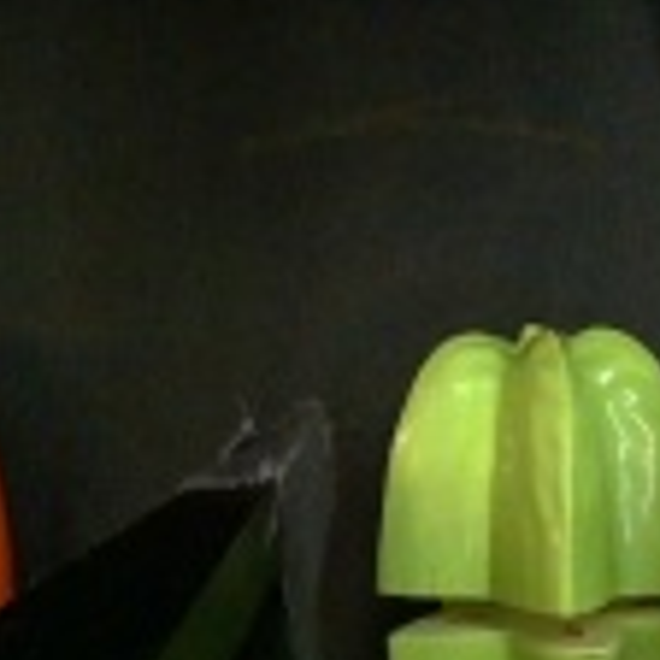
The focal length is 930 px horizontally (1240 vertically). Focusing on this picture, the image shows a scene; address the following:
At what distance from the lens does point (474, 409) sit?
0.436 ft

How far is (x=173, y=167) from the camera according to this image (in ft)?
0.584

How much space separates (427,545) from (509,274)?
52 millimetres

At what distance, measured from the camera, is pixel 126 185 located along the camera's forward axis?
178 millimetres

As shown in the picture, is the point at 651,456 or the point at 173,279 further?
the point at 173,279

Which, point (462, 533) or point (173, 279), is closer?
point (462, 533)

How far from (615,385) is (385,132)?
6.6cm

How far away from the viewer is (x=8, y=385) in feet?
0.556

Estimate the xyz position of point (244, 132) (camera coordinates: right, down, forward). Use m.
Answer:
(-0.016, -0.028, 0.179)

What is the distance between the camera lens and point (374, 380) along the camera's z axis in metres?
0.165

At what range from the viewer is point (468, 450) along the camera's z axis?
13.2 centimetres

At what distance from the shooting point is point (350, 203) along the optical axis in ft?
0.571

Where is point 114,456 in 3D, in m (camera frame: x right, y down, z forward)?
(-0.036, 0.016, 0.165)

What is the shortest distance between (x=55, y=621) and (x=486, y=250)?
0.101 meters

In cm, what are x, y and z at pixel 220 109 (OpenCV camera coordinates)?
(-2.0, -3.1, 18.1)

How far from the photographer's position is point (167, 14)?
0.186 metres

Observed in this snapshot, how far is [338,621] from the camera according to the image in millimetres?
156

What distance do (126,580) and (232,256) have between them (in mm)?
81

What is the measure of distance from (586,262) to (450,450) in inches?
2.04

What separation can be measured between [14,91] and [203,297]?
49 mm
